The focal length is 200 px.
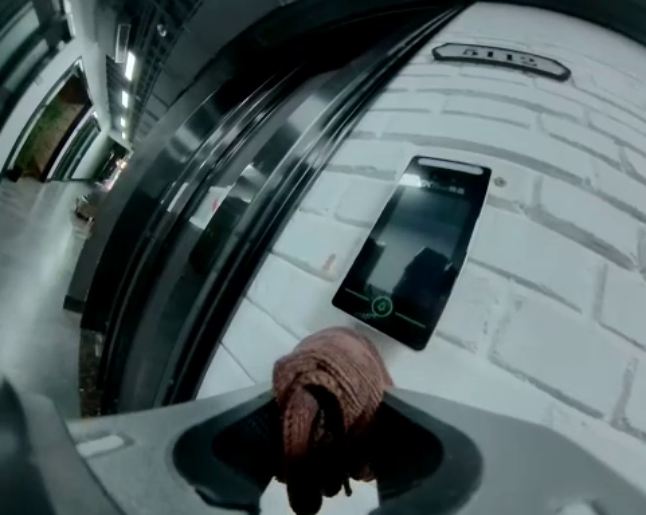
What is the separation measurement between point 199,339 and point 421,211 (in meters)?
0.261

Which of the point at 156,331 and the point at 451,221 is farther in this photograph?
the point at 156,331

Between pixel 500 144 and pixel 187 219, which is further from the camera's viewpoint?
pixel 187 219

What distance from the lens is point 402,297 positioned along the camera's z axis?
0.125 meters

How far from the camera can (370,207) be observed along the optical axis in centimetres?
20.1

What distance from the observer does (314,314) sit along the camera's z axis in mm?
177

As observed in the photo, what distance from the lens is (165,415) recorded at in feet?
0.154

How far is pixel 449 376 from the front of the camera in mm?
110

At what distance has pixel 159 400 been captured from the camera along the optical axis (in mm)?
182

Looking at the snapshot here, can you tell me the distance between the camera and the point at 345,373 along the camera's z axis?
7.1 cm

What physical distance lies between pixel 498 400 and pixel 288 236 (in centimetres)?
24.3

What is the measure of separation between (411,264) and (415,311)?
3.3 cm

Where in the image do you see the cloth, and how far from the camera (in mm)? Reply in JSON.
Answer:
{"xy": [328, 388], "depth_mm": 67}

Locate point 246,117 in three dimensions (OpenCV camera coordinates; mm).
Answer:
(-401, -745, 945)

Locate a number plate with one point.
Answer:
(498,62)

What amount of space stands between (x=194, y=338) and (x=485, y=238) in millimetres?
309

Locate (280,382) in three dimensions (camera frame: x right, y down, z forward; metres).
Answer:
(-0.018, 0.051, 0.073)

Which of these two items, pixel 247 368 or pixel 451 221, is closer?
pixel 451 221

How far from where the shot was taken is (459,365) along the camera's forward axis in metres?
0.110
